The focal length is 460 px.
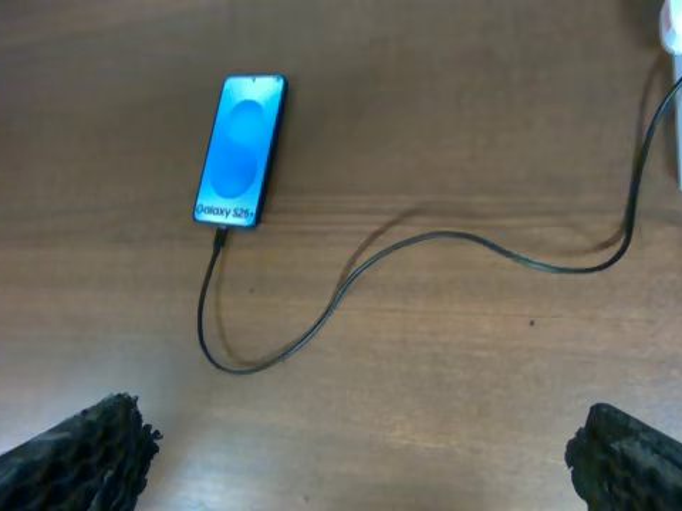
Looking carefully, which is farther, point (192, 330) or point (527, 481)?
point (192, 330)

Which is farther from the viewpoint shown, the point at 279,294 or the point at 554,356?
the point at 279,294

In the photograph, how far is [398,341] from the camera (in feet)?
1.273

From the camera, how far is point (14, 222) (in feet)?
1.867

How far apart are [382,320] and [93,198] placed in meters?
0.366

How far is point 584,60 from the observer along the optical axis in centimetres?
37.9

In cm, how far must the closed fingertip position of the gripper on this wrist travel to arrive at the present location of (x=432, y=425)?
29.9

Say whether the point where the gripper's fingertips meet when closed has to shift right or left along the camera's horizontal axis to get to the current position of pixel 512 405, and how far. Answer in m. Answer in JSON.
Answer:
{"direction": "right", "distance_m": 0.128}

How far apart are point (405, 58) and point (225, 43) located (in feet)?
0.689

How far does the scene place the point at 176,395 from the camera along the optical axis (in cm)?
45.0

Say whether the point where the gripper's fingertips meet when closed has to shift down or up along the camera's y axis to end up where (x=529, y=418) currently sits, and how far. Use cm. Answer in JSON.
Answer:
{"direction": "down", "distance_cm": 9.0}

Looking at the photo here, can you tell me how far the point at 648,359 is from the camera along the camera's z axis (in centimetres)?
32.4

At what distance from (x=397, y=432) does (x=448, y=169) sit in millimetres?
227

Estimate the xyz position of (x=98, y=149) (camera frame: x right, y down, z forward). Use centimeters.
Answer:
(-28.0, -12.3, 54.6)

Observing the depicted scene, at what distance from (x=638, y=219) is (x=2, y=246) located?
674mm

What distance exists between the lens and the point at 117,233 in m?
0.513

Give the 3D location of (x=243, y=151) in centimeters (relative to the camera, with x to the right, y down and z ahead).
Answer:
(-9.7, -10.5, 46.7)

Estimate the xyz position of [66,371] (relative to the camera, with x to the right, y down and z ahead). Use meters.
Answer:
(-0.290, 0.122, 0.500)

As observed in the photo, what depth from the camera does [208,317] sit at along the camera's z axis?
45.5cm

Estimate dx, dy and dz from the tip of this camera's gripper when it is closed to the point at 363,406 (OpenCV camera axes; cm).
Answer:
(1.4, 9.3, 29.4)

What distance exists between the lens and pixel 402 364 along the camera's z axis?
384mm

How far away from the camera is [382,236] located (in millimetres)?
410

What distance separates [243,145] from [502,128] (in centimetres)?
24.9

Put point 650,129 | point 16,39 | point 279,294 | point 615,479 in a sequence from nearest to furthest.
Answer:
point 615,479
point 650,129
point 279,294
point 16,39

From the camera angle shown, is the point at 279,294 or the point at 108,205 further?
the point at 108,205

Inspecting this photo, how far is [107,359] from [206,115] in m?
0.276

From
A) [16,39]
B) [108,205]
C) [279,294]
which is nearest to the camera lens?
[279,294]
